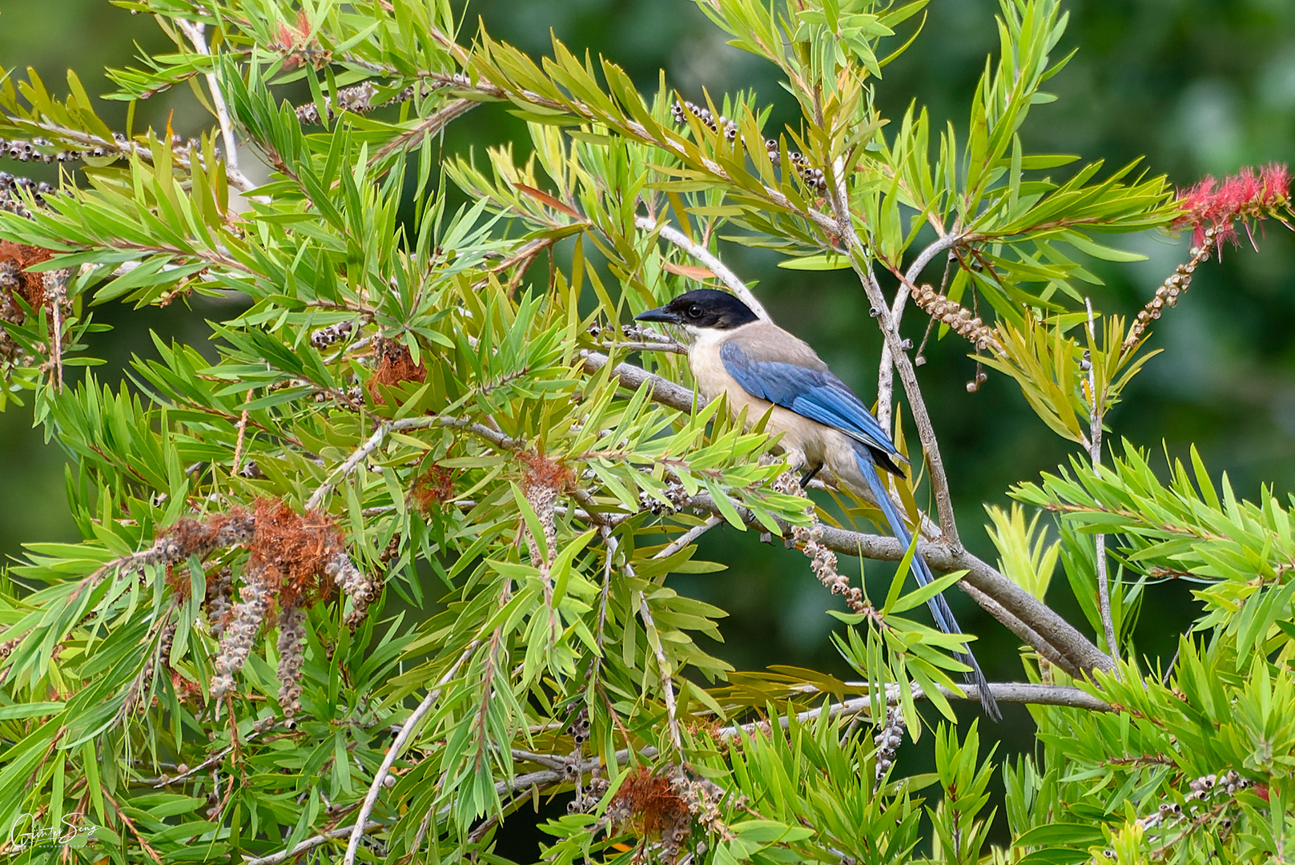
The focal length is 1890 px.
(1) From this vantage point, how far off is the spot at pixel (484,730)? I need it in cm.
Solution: It's 63.5 centimeters away.
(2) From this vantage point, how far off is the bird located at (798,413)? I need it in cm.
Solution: It's 110.9 centimeters away.
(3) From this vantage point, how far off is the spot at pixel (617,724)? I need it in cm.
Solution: It's 68.2 centimeters away.
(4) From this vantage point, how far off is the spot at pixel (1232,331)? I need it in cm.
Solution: It's 134.5 centimeters away.
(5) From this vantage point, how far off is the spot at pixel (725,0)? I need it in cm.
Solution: It's 72.3 centimeters away.
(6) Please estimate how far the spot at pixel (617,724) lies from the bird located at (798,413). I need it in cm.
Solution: Roughly 45.4 centimeters in a straight line.
